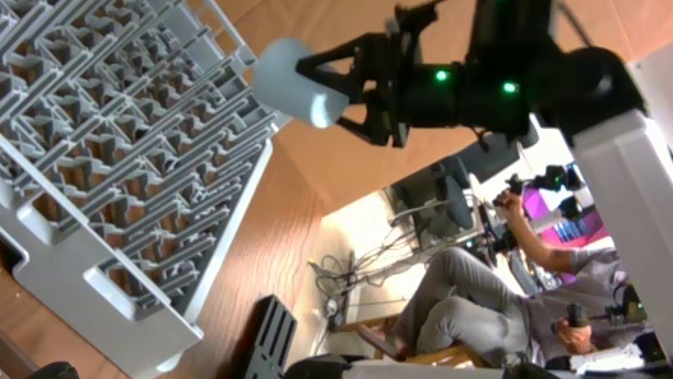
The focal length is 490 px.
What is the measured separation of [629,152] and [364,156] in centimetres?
60.8

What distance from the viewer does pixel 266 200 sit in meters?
0.82

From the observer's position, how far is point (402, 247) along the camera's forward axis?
11.046ft

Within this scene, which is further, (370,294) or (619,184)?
(370,294)

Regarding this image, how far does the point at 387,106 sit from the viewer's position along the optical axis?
18.30 inches

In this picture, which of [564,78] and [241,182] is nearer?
[564,78]

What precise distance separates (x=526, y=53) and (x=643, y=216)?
0.16m

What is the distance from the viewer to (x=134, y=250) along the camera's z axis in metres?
0.49

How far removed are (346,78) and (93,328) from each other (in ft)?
1.06

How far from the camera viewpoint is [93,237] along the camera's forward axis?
0.36 metres

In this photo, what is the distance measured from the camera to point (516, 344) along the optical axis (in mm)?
1790

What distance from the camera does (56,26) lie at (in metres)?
0.54

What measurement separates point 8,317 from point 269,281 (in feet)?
1.28

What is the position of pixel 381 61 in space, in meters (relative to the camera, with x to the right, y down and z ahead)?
(0.039, -0.115, 0.457)

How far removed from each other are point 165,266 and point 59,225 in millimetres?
163

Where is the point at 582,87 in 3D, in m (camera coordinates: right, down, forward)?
(0.185, -0.077, 0.393)

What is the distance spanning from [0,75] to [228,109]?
0.33m

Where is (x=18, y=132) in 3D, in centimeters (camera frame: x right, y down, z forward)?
(-30.0, -5.4, 44.2)

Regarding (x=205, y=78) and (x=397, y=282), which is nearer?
(x=205, y=78)

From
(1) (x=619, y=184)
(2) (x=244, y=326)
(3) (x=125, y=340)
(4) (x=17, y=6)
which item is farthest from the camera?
(2) (x=244, y=326)

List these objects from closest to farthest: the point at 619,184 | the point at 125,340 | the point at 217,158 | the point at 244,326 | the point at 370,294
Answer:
the point at 619,184
the point at 125,340
the point at 244,326
the point at 217,158
the point at 370,294

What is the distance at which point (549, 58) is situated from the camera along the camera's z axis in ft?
1.39

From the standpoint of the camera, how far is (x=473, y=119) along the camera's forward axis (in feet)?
1.47
